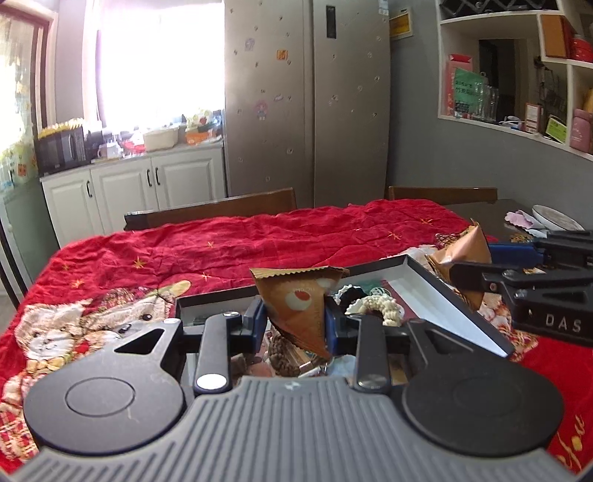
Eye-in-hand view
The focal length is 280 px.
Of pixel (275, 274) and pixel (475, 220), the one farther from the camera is pixel (475, 220).
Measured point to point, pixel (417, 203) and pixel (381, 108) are 983 mm apart.
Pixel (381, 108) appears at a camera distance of 1388 mm.
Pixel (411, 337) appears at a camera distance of 86 mm.
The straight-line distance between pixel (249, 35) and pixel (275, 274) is 1346 mm.
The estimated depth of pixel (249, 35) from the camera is 1047 mm.
